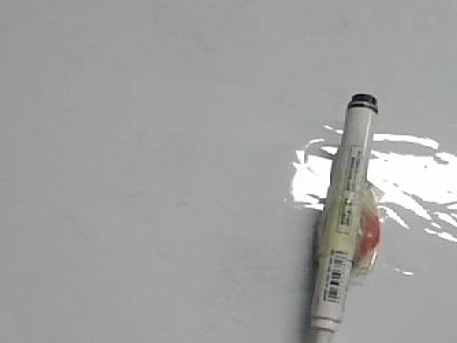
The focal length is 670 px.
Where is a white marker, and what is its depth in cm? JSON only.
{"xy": [341, 234], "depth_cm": 30.6}
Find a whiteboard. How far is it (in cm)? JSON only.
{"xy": [29, 159], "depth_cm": 33.1}
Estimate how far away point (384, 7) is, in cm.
37.4
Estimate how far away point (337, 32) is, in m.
0.367
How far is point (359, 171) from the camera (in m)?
0.316
